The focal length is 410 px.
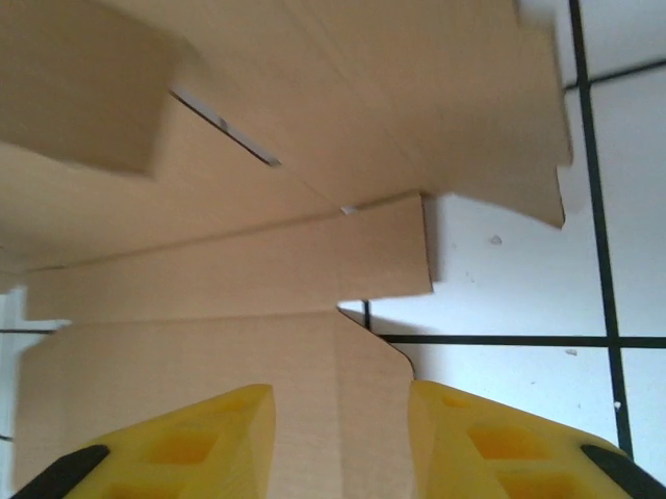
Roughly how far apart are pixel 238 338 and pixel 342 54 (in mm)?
181

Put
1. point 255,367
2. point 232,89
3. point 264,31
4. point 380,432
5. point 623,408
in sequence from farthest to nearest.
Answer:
point 255,367
point 380,432
point 623,408
point 232,89
point 264,31

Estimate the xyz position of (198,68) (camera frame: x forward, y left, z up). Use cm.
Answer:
(11.4, 3.7, 5.2)

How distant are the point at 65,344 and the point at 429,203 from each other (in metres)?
0.33

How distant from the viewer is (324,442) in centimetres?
20.6

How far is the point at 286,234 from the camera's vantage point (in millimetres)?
232

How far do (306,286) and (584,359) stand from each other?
13.0 cm

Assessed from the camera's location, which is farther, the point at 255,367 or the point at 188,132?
the point at 255,367

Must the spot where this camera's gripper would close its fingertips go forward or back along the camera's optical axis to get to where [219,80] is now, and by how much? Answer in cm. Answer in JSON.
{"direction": "forward", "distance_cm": 2.5}

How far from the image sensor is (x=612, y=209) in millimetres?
152

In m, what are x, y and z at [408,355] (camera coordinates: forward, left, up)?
(0.188, -0.035, -0.046)

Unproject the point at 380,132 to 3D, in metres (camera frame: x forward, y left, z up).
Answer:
(0.141, -0.016, 0.042)

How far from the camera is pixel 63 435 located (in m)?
0.33

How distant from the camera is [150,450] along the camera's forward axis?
0.219 ft

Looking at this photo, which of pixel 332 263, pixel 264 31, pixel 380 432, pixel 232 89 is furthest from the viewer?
pixel 332 263

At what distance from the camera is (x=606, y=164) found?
15.4cm

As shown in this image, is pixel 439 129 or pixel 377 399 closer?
pixel 439 129

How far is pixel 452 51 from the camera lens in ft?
0.34

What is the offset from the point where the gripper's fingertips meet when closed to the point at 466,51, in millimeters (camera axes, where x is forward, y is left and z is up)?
(9, -31, 85)

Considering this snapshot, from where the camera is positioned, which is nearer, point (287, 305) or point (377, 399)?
point (377, 399)

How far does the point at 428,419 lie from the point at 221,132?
0.12 meters

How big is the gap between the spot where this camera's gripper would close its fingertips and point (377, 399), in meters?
0.11

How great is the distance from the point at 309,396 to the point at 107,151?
0.16 meters

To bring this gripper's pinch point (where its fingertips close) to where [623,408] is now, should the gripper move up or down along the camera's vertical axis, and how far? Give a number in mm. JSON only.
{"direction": "down", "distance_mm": 20}

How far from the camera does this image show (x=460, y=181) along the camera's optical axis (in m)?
0.17

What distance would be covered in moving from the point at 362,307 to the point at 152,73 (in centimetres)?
13.8

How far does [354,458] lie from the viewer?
0.20 meters
